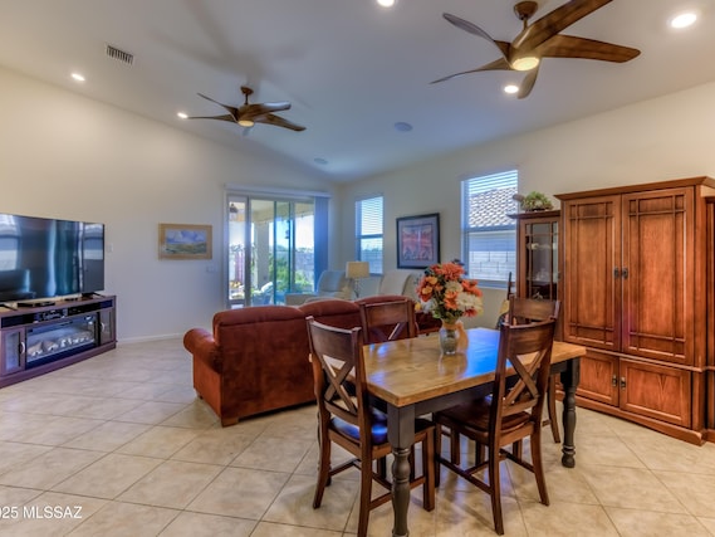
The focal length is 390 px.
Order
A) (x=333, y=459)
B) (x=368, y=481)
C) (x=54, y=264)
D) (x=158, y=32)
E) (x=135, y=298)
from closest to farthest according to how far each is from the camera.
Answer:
(x=368, y=481) → (x=333, y=459) → (x=158, y=32) → (x=54, y=264) → (x=135, y=298)

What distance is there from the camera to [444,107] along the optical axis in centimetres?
426

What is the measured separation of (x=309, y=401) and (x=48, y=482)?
69.4 inches

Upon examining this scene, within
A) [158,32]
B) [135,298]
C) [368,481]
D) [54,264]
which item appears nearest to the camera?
[368,481]

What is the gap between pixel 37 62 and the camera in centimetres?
487

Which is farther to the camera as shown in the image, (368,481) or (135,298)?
(135,298)

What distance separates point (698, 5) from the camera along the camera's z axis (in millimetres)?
2351

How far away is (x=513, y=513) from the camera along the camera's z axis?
1.97m

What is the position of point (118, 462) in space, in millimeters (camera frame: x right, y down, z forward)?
(-1523, 1238, 2582)

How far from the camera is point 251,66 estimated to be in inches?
163

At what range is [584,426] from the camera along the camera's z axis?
116 inches

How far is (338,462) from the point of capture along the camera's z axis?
2.55 metres

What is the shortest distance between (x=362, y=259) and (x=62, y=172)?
15.5ft

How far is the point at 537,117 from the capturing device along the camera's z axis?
4102 mm

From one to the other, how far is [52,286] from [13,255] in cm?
56

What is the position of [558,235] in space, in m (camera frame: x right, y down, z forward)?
(1.86, -0.30, 3.54)

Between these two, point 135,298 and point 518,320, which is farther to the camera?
point 135,298

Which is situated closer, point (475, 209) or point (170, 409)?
point (170, 409)

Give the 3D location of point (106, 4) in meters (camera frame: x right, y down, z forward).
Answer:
(-2.22, -2.34, 3.57)

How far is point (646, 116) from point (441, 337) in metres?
3.03

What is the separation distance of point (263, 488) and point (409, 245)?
4555 mm

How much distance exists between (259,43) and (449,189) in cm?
309

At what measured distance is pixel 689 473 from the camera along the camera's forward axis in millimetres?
2296
